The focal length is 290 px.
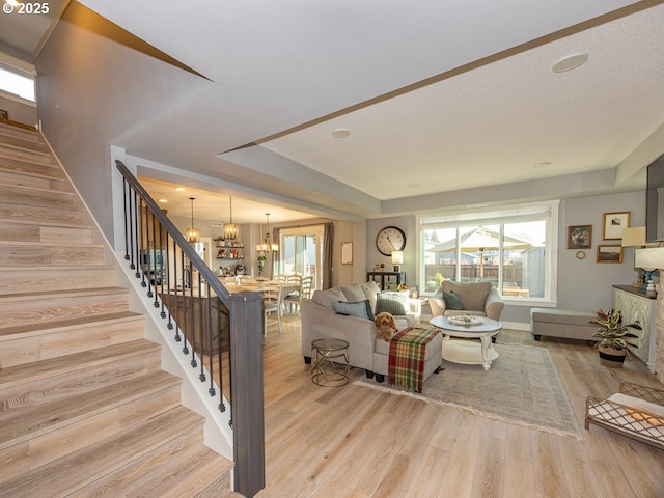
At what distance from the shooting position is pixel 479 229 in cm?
599

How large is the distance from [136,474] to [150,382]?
50cm

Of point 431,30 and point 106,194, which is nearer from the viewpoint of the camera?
point 431,30

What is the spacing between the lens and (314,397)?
2895 mm

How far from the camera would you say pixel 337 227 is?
7992 millimetres

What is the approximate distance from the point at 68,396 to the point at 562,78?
3.71 metres

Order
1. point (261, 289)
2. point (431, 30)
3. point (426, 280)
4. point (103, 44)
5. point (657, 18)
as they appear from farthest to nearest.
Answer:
1. point (426, 280)
2. point (261, 289)
3. point (103, 44)
4. point (657, 18)
5. point (431, 30)

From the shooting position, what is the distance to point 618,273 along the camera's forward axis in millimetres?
4613

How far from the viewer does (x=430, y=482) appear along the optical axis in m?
1.83

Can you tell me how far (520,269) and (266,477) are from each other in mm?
5566

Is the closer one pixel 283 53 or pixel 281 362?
pixel 283 53

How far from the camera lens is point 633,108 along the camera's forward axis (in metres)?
2.47

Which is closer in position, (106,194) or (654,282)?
(106,194)

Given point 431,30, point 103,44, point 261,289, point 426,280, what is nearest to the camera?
point 431,30

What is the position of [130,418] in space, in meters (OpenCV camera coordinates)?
(-1.15, 0.97, 1.67)

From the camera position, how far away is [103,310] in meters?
2.16

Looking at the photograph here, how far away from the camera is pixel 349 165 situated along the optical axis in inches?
156

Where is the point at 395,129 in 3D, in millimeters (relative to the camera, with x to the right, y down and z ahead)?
(621, -1166, 2850)

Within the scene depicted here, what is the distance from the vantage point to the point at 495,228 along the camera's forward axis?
229 inches

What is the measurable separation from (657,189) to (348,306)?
3611 millimetres

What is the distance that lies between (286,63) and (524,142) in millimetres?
2879

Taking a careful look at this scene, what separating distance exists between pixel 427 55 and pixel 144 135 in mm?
2170

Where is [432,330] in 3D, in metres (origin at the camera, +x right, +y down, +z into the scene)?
(1.21, 0.98, 3.53)
